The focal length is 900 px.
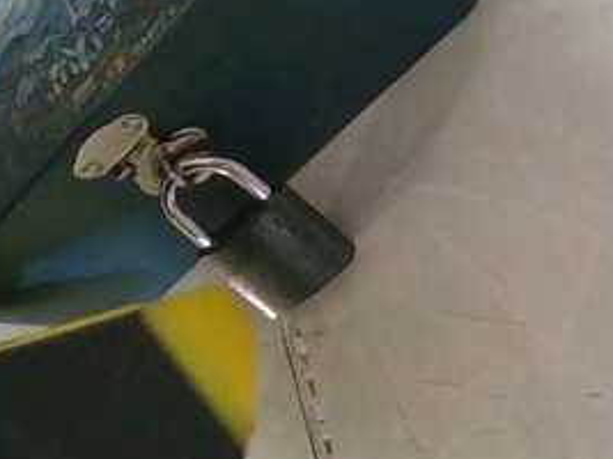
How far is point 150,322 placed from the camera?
174mm

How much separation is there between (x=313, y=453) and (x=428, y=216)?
72 millimetres

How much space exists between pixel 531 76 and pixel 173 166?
92 millimetres

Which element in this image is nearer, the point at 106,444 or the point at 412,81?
the point at 106,444

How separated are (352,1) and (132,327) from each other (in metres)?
0.092

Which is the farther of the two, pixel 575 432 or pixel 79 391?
pixel 575 432

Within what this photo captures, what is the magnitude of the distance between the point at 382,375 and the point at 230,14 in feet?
0.325

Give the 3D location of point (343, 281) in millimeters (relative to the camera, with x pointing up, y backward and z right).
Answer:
(-14, -248, 10)

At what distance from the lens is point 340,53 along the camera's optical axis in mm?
224

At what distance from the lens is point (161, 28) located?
19.4 centimetres

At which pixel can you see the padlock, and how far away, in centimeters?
[281, 249], 23.6 centimeters

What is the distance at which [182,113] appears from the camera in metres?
0.218

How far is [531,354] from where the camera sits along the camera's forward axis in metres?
0.209

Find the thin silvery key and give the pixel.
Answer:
(322,444)

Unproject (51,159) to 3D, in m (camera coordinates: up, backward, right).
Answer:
(0.016, -0.213, -0.059)

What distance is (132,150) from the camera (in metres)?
0.221

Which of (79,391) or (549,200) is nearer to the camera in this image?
(79,391)

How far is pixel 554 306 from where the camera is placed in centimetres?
20.7

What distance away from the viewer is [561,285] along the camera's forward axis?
0.207m
